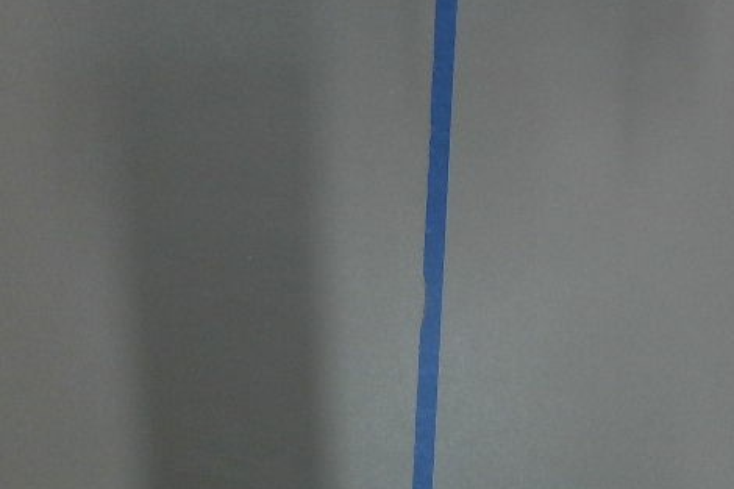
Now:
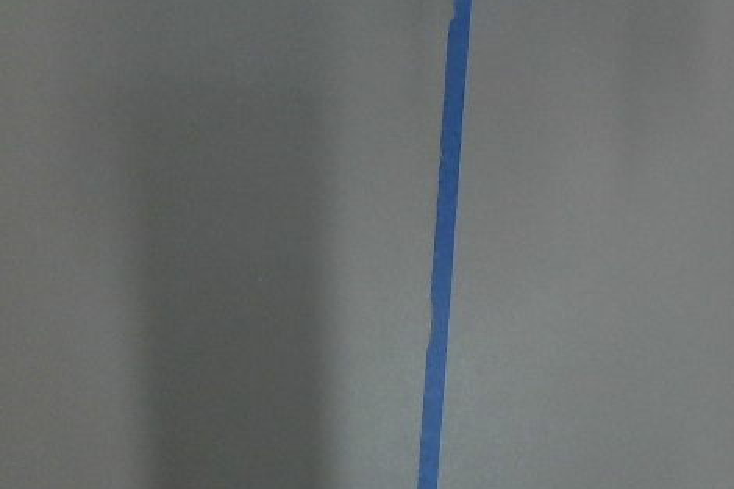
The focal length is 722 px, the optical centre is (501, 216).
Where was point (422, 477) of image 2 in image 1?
[418, 454]
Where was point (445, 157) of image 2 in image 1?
[436, 130]
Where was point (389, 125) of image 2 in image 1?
[378, 99]
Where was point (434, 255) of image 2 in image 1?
[426, 231]
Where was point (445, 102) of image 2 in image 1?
[435, 74]
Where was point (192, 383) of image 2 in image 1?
[185, 363]
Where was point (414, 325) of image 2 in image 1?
[407, 302]
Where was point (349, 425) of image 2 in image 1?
[343, 403]
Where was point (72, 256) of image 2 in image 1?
[59, 237]
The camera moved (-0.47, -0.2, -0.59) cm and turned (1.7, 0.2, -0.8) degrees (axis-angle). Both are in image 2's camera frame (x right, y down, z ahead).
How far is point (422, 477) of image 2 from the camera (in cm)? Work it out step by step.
Same point in image 1: (418, 454)
Lens distortion: small
Corrected for the turn = (418, 454) rotated by (-1.7, -0.2, 0.8) degrees = (411, 477)
Shift in x = 411 - 422 = -11 px
Pixels from centre = 411 - 501 = -90 px
Depth = (focal length * move right - pixels from centre * move ahead) / shift = (722 * (-0.47) - (-90) * (-0.59)) / (-11) = (-339.34 - 53.1) / (-11) = -392.44 / (-11) = 35.7 cm
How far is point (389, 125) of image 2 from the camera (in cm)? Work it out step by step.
Same point in image 1: (378, 99)
Lens distortion: small
Corrected for the turn = (378, 99) rotated by (-1.7, -0.2, 0.8) degrees = (377, 119)
Shift in x = 377 - 389 = -12 px
Pixels from centre = 377 - 501 = -124 px
Depth = (focal length * move right - pixels from centre * move ahead) / shift = (722 * (-0.47) - (-124) * (-0.59)) / (-12) = (-339.34 - 73.16) / (-12) = -412.5 / (-12) = 34.4 cm
